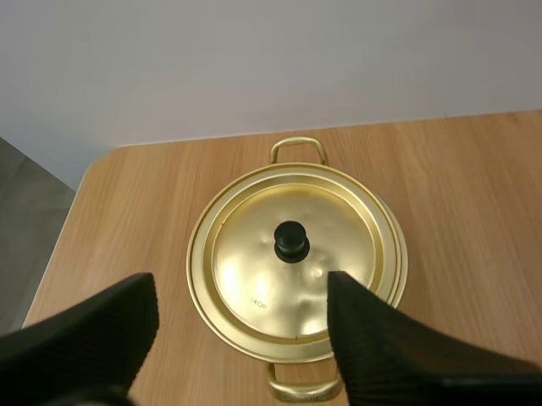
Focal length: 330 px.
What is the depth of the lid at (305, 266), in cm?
26.0
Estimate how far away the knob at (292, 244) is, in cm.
25.9
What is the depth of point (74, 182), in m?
0.556
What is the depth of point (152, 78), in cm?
35.9
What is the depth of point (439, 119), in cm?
39.8
